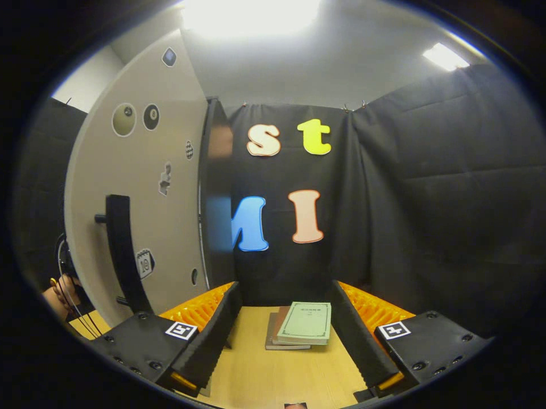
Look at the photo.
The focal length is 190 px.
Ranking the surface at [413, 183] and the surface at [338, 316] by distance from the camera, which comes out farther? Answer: The surface at [413, 183].
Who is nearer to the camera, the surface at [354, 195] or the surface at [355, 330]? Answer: The surface at [355, 330].
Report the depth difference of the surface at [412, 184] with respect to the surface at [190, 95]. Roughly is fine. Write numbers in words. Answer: Twenty-nine centimetres.
